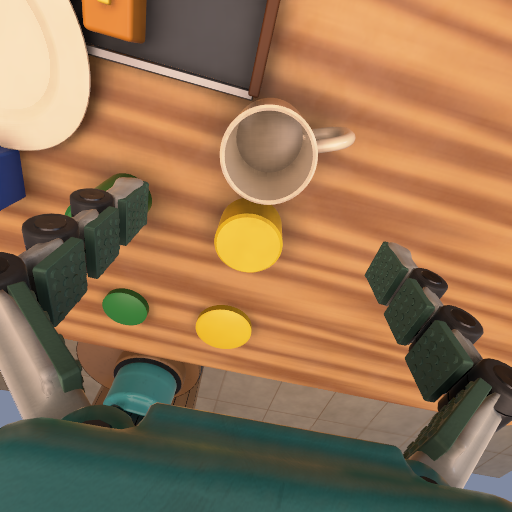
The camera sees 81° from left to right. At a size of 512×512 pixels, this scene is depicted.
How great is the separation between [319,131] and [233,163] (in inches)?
3.44

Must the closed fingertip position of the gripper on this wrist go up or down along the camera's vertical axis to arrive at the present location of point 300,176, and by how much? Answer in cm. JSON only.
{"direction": "up", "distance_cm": 6.0}

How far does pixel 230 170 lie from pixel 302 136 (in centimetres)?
9.3

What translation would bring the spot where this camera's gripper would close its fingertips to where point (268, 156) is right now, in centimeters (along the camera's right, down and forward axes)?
(0.9, -9.3, 16.5)

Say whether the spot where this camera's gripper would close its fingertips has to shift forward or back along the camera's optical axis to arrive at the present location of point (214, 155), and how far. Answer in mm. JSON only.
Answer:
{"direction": "forward", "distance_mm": 173}

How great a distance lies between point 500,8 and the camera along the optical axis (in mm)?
245

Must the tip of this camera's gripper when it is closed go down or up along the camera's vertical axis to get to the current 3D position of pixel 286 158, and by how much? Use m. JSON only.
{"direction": "up", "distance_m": 0.091}

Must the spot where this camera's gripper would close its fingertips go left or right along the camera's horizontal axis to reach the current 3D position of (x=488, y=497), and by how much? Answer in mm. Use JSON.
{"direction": "right", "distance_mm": 31}

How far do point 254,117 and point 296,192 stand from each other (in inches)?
3.85

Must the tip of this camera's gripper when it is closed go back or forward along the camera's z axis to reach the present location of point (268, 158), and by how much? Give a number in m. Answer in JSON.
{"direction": "forward", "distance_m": 0.166}

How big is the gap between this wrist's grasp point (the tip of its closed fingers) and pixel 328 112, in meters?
0.206

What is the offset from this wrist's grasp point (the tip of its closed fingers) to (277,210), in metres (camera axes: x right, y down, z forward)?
(0.021, -0.042, 0.204)

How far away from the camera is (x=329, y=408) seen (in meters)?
2.239

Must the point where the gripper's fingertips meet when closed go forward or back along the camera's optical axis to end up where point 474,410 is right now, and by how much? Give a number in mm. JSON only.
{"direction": "back", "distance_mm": 75}

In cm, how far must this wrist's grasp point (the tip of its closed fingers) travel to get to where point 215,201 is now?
21.5

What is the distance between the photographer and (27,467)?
1.30 inches

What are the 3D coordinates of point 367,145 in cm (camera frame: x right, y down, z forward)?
(11.6, -11.5, 30.9)

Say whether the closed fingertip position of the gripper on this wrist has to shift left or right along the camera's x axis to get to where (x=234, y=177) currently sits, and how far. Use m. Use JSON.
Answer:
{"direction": "left", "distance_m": 0.024}

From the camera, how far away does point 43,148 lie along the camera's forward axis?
0.318 metres

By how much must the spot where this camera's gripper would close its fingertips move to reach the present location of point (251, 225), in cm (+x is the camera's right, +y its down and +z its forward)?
(-0.9, -2.0, 16.3)
